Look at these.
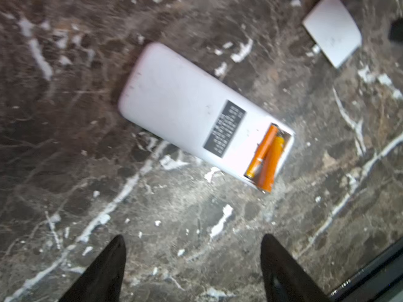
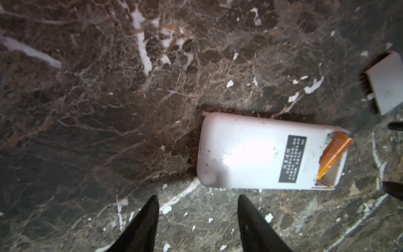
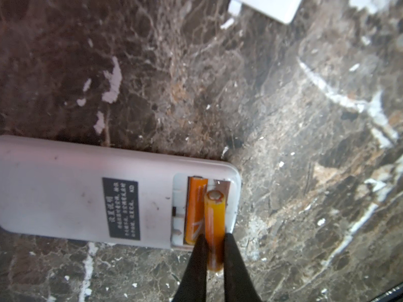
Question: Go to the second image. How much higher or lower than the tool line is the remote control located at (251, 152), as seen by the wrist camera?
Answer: up: 0.8 inches

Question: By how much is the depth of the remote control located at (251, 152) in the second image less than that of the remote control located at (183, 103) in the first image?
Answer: 1.5 inches

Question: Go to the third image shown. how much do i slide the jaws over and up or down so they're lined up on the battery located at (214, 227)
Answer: right: 0.0 inches, then up: 0.7 inches

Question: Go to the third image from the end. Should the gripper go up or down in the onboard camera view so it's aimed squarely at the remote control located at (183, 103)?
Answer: up

